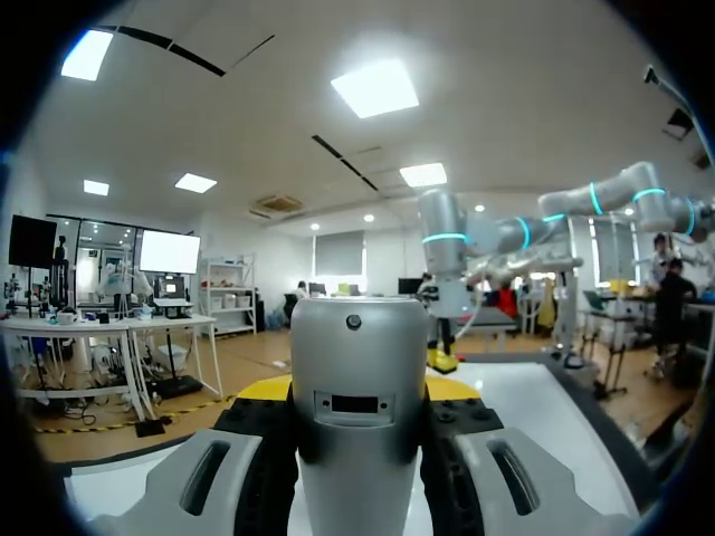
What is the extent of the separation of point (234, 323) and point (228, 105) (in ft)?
13.751

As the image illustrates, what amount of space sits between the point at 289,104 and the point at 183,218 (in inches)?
163.90

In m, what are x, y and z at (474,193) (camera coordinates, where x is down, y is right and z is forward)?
(-1.383, 1.854, 3.483)

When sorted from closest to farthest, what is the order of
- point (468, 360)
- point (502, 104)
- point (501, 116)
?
point (468, 360) → point (502, 104) → point (501, 116)

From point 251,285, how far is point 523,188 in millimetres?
5632

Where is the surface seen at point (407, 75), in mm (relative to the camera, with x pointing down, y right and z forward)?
(-1539, 335, 1299)

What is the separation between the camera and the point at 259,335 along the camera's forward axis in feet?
14.360

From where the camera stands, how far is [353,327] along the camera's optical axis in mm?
74

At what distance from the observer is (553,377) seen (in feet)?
1.378

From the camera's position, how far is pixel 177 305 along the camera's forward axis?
1533 mm

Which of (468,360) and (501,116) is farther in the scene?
(501,116)

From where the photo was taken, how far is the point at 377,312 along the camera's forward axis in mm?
76

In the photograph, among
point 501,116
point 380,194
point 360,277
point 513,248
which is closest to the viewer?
point 513,248

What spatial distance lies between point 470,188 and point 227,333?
5.328 m

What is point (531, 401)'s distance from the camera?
1.134 feet

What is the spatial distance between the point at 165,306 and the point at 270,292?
394.7 centimetres

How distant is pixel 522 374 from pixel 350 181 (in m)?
3.503

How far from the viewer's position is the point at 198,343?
3219mm

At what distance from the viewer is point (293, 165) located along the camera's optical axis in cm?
284.2

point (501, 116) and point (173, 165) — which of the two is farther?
point (173, 165)

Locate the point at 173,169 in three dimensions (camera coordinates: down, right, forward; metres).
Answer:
(-1.512, -2.671, 2.271)

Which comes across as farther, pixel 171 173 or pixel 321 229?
pixel 321 229

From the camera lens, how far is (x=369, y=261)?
17.619 feet
